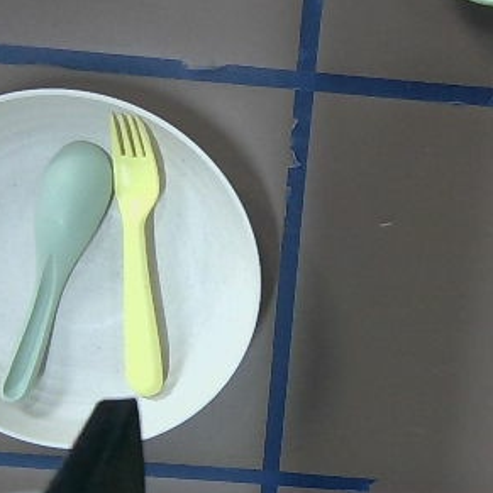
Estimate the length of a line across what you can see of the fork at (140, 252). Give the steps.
Actual span ≈ 15.5 cm
Edge pixels: (132, 116), (149, 395)
Span in the image = √((149 - 132)² + (395 - 116)²) = 280 px
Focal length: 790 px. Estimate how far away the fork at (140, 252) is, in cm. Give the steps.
Depth = focal length · actual span / span in the image = 790 · 15.5 / 280 = 43.7 cm
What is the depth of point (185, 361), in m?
0.442
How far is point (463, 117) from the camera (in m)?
0.414
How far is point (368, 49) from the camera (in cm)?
40.4
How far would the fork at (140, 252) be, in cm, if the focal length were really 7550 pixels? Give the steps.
Depth = focal length · actual span / span in the image = 7550 · 15.5 / 280 = 417.9 cm
